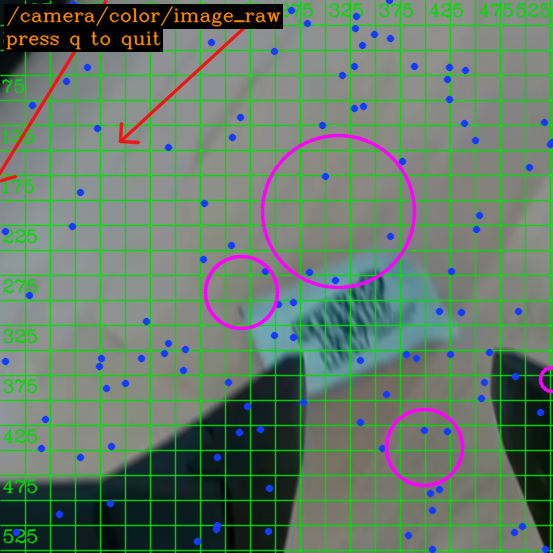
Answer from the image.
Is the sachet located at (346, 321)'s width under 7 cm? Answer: yes
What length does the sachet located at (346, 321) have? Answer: 5 cm
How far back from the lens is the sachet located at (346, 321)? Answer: 14 cm
